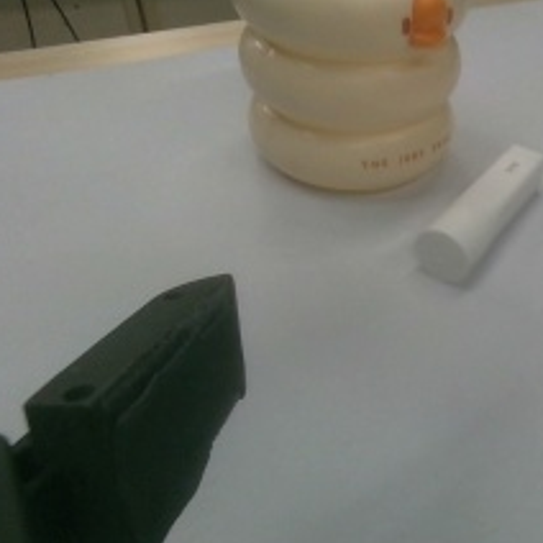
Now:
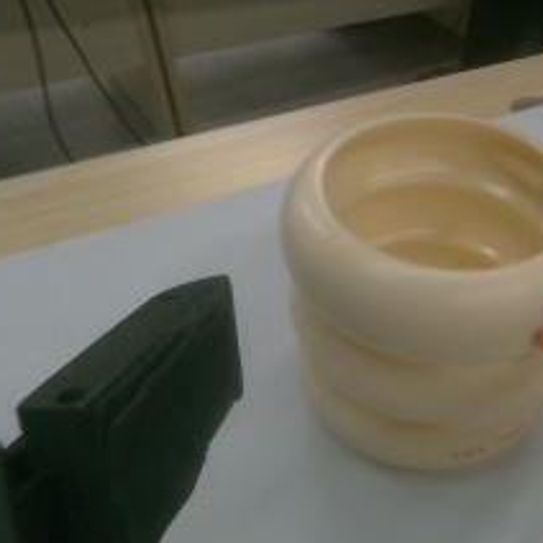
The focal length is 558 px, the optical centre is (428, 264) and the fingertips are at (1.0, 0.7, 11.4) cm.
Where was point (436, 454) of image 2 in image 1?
[351, 164]
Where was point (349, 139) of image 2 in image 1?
out of view
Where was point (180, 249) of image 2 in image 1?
[152, 86]
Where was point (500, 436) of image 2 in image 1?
[401, 154]
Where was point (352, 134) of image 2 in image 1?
out of view
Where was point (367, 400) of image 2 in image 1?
[298, 110]
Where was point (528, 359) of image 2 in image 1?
[413, 67]
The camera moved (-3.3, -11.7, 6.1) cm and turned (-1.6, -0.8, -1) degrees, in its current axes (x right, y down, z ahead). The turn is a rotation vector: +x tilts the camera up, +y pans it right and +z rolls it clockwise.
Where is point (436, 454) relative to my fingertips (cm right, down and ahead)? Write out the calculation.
Same point in image 1: (351, 164)
Lens distortion: small
Corrected for the turn = (351, 164) rotated by (1.6, 0.8, 1) degrees = (360, 147)
Shift in y = 147 − 454 = -307 px
Pixels from centre = 147 − 264 = -117 px
Depth = (focal length × move down − pixels from centre × move ahead) / shift = (558 × (-11.7) − (-117) × 6.1) / (-307) = (-6528.6 − (-713.7)) / (-307) = -5814.9 / (-307) = 18.9 cm
Right of the camera = (x − centre x) × depth / focal length = (436 − 428) × 18.9 / 558 = 0.3 cm
Down from the camera = (y − centre y) × depth / focal length = (454 − 264) × 18.9 / 558 = 6.4 cm
Offset = (right, down, depth) − fingertips = (0.3, 6.4, 18.9) − (1.0, 0.7, 11.4) = (-0.7, 5.7, 7.5) cm
Is that point where the fingertips would close? no
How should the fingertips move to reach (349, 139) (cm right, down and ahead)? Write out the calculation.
Same point in image 1: out of view, so can't triangulate
Depth ≈ 18.5 cm
Right of the camera = (x − centre x) × depth / focal length = (349 − 428) × 18.5 / 558 = -2.6 cm
Down from the camera = (y − centre y) × depth / focal length = (139 − 264) × 18.5 / 558 = -4.1 cm
Offset = (right, down, depth) − fingertips = (-2.6, -4.1, 18.5) − (1.0, 0.7, 11.4) = (-3.6, -4.8, 7.1) cm
Is that point where the fingertips would close? no
